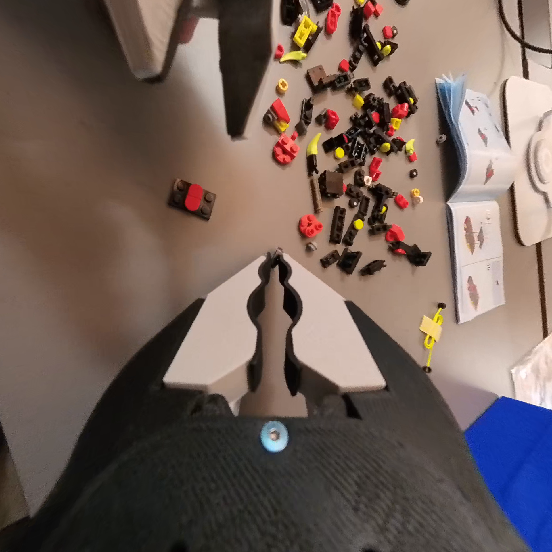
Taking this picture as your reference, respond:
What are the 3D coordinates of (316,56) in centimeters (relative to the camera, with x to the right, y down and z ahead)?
(3.1, -16.8, 17.8)

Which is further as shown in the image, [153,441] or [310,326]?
[310,326]

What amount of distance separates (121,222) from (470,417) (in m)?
0.397

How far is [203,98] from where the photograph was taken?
14.2 cm

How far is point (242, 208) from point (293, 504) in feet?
0.470

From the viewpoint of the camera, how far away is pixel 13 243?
0.106 meters

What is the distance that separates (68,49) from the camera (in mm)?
114

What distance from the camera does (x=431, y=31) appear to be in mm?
238

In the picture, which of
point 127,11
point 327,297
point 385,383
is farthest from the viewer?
point 327,297

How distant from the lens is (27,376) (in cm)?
10.8

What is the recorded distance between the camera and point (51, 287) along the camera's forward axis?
0.112 metres

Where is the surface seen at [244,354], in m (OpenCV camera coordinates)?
(-0.010, 0.024, 0.072)

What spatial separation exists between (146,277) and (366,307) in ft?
0.556

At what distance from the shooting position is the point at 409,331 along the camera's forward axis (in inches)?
8.88

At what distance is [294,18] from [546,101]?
45.0 cm

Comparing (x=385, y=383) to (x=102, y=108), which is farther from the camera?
(x=102, y=108)

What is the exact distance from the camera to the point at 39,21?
0.110 metres

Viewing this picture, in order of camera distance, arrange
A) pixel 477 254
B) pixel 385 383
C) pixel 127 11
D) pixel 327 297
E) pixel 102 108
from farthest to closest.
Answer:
pixel 477 254, pixel 102 108, pixel 327 297, pixel 385 383, pixel 127 11

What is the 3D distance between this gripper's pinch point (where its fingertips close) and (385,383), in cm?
10.3

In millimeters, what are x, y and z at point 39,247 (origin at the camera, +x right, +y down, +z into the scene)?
(-112, -14, 110)

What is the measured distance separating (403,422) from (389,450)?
11mm

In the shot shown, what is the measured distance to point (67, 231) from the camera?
11.5 cm

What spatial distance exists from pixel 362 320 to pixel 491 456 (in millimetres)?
285

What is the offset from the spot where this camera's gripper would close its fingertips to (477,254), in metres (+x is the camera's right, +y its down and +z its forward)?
(0.238, -0.011, 0.120)

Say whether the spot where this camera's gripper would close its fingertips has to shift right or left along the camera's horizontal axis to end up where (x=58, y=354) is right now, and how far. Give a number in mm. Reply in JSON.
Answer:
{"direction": "left", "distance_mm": 106}

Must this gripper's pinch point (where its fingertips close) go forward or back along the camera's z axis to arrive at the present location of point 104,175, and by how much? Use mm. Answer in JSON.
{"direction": "back", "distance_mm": 32}

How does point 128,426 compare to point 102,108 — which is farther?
point 102,108
